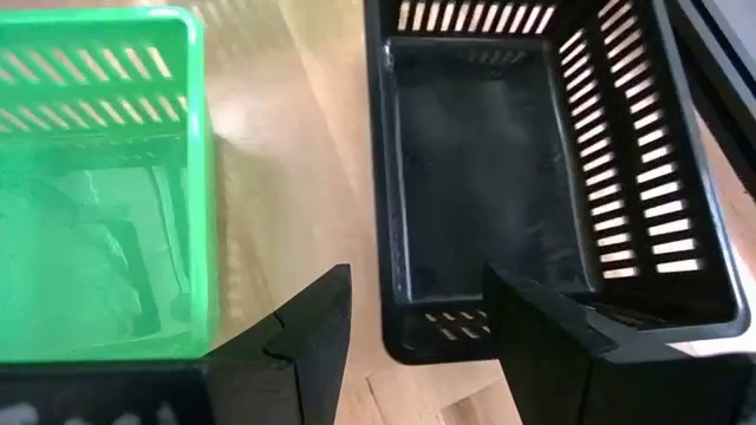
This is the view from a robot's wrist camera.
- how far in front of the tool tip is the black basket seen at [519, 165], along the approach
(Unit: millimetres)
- 71 mm
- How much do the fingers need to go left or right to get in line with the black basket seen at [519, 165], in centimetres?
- right by 4.8 cm
